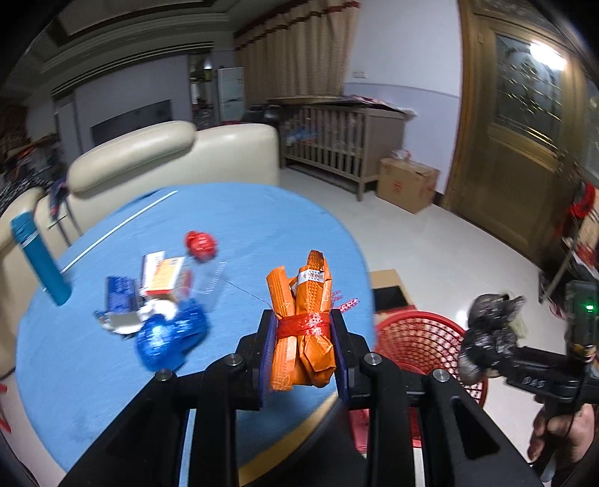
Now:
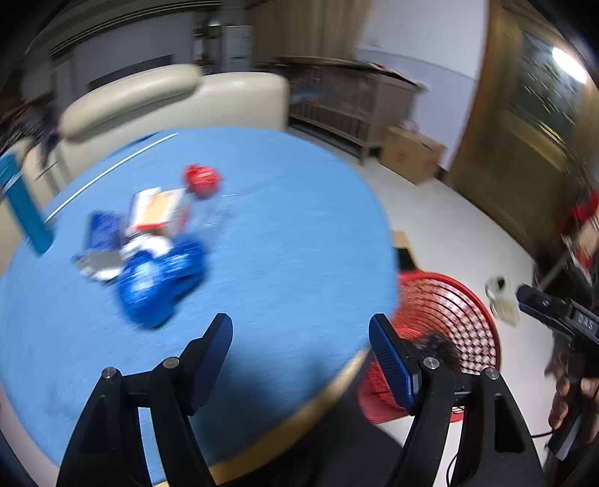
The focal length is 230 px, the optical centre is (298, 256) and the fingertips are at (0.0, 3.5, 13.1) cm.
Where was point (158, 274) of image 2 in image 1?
[169, 334]
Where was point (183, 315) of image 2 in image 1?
[191, 364]
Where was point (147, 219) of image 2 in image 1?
[157, 285]
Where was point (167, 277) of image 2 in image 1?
[177, 336]
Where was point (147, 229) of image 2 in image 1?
[157, 294]
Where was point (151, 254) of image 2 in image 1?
[163, 318]
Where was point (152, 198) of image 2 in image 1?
[159, 264]
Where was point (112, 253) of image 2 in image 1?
[131, 314]
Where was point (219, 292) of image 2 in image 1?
[220, 345]
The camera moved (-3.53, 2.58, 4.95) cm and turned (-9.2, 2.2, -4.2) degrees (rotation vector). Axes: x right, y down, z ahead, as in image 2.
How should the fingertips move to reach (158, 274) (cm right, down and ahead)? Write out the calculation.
In image 1: (169, 334)
Lens distortion: too large to triangulate
Depth by eye ≈ 17.6 cm
Right of the camera ≈ -12.4 cm
Down from the camera ≈ 1.5 cm
Offset = (right, down, depth) - fingertips = (-12.4, 1.5, 17.6) - (0.0, 3.5, 13.1) = (-12.4, -2.0, 4.5) cm
Between the fingers? no
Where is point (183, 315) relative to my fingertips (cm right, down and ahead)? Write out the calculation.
In image 1: (191, 364)
Lens distortion: too large to triangulate
Depth by eye ≈ 21.0 cm
Right of the camera ≈ -11.8 cm
Down from the camera ≈ 6.0 cm
Offset = (right, down, depth) - fingertips = (-11.8, 6.0, 21.0) - (0.0, 3.5, 13.1) = (-11.8, 2.5, 7.9) cm
Between the fingers? no
